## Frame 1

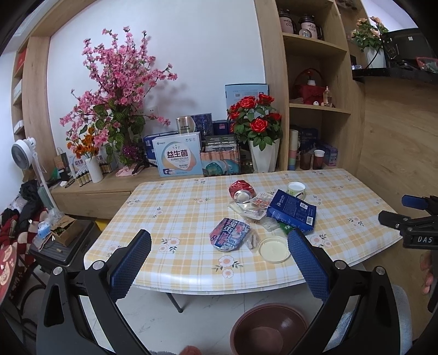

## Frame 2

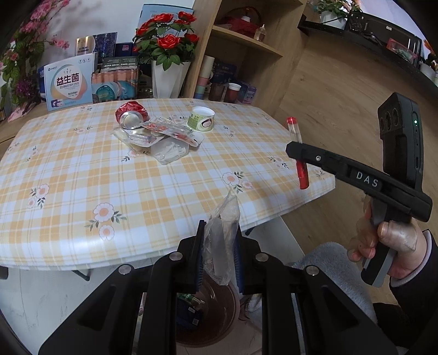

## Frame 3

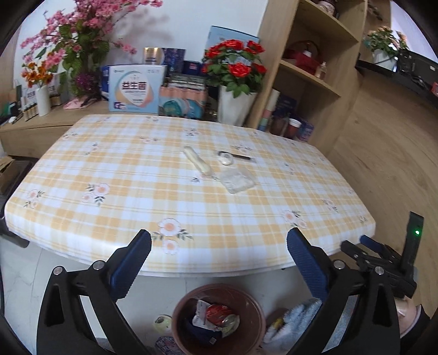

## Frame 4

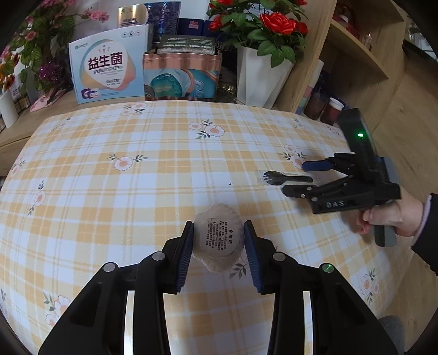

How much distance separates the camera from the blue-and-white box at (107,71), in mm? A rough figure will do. Looking through the camera, the blue-and-white box at (107,71) is about 336 mm away.
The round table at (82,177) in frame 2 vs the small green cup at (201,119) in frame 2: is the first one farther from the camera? No.
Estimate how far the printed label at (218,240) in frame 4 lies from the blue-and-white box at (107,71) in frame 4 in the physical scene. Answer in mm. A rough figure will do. A straight line from the blue-and-white box at (107,71) in frame 4 to the printed label at (218,240) in frame 4 would be 540 mm long.
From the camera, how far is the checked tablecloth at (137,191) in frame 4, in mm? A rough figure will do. The distance from the camera to the checked tablecloth at (137,191) in frame 4 is 202 mm.
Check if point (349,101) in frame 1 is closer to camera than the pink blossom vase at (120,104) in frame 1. Yes.
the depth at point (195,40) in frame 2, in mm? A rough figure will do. From the lens, point (195,40) in frame 2 is about 512 mm away.
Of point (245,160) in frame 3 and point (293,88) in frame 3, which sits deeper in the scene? Of point (245,160) in frame 3 and point (293,88) in frame 3, the more distant from the viewpoint is point (293,88) in frame 3.
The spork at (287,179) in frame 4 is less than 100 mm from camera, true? No.
